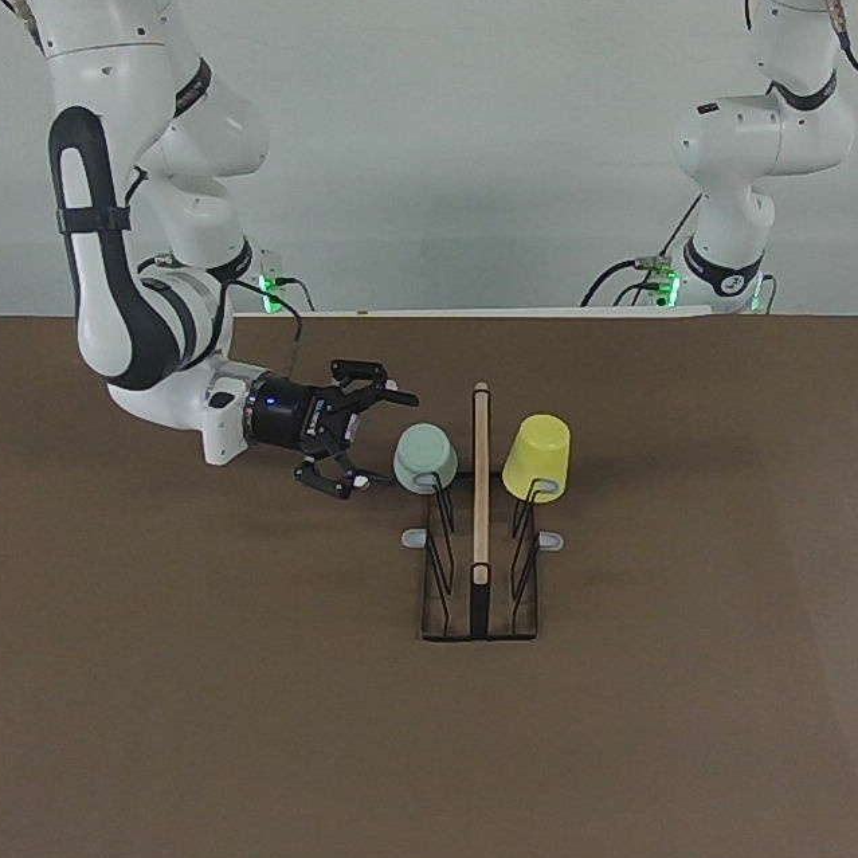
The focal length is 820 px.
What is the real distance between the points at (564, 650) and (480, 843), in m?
0.228
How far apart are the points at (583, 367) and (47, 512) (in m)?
0.742
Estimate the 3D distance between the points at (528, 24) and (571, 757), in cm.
128.8
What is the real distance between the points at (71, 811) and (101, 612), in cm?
22.0
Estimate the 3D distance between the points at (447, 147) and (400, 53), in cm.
21.0
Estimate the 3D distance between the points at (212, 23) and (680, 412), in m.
1.101
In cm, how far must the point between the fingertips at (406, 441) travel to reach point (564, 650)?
30.0
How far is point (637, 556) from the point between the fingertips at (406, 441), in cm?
33.2
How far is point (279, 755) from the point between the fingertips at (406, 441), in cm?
35.6
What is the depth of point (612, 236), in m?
1.920
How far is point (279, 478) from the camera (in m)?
1.069
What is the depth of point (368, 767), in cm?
85.8
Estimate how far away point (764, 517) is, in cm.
104.6
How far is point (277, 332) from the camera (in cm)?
122.2
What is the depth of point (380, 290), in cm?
201.6
